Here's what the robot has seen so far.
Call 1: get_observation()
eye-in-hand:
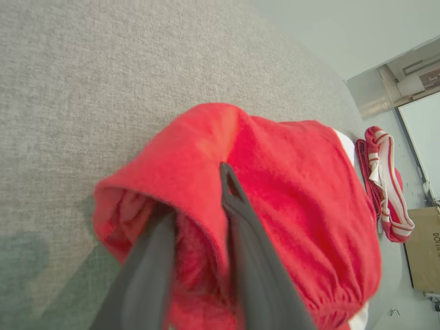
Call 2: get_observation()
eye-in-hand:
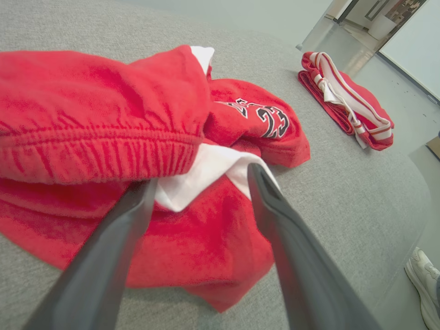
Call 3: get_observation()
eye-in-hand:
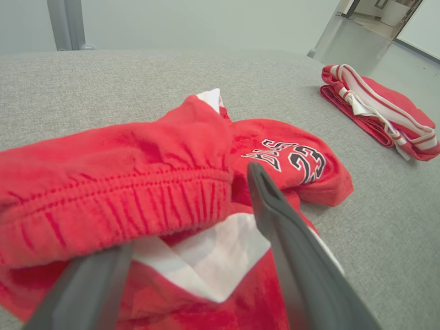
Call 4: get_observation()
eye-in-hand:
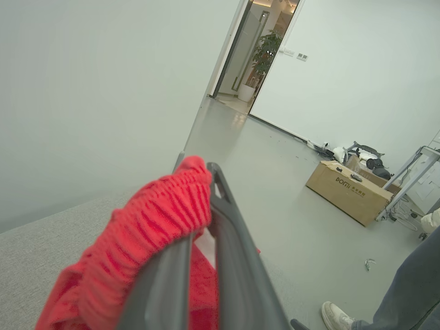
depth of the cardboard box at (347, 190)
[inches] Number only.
76.8
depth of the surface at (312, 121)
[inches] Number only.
151.0
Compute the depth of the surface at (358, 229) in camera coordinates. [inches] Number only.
70.9
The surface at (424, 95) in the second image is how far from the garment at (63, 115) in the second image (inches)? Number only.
165.0
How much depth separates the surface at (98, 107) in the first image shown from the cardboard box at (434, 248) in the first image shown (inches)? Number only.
61.4
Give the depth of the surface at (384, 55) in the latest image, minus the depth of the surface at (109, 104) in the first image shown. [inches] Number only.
121.7
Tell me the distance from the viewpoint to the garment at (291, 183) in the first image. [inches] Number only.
4.5
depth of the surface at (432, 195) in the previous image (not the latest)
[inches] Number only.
10.9
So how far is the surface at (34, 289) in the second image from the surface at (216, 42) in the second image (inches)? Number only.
13.1
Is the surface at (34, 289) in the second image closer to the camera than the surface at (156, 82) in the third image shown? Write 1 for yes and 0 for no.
1
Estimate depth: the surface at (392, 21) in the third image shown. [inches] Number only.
145.2
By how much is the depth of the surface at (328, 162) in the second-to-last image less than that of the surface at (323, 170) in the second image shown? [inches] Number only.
3.3
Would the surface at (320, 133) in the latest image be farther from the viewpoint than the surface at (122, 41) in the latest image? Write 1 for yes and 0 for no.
1
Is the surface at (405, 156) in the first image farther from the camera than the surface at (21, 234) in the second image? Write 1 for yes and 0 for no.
1
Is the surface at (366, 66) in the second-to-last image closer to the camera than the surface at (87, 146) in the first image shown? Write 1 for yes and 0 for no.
0
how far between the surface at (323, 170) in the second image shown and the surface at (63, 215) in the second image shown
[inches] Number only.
9.5
